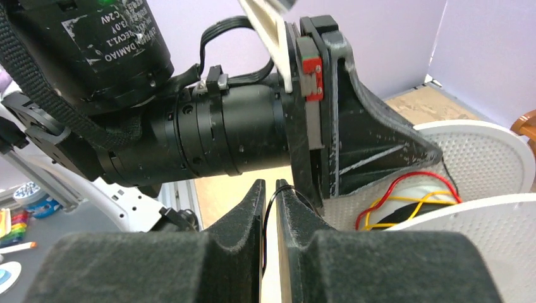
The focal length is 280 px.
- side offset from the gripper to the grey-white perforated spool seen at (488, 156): Right by 15 cm.
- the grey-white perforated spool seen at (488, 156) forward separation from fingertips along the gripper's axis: 4 cm.
